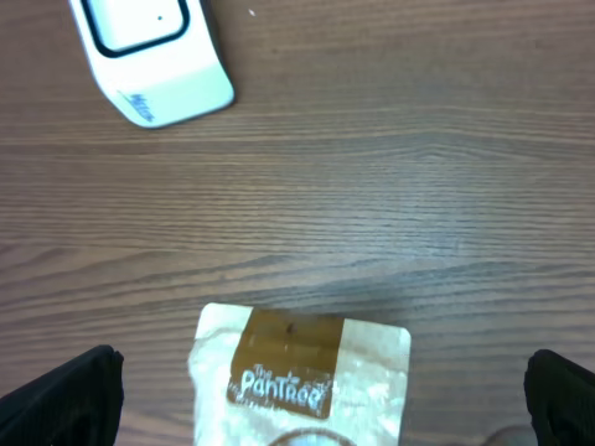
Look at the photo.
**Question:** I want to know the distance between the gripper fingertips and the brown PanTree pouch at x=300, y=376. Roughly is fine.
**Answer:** The fingertips are 17 cm from the brown PanTree pouch at x=300, y=376.

